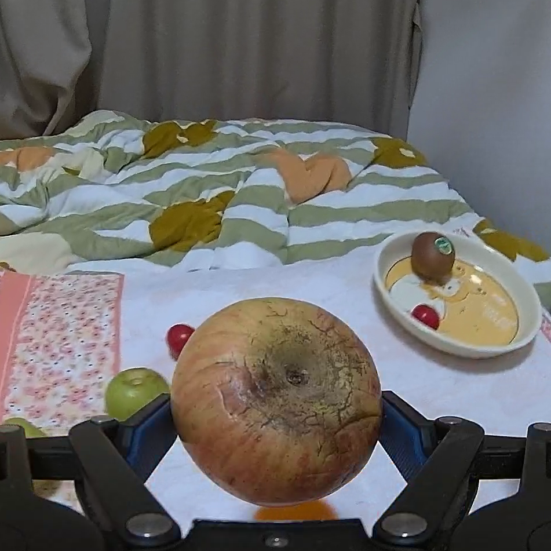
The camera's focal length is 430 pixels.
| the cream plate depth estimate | 0.440 m |
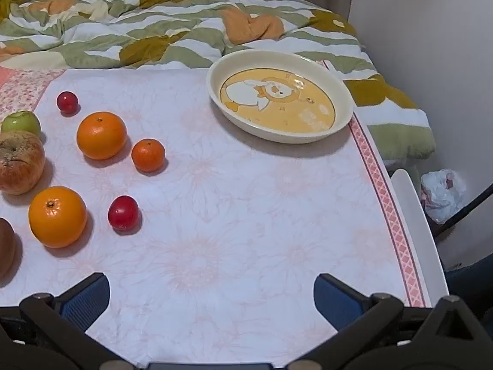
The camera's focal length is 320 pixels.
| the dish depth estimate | 0.426 m |
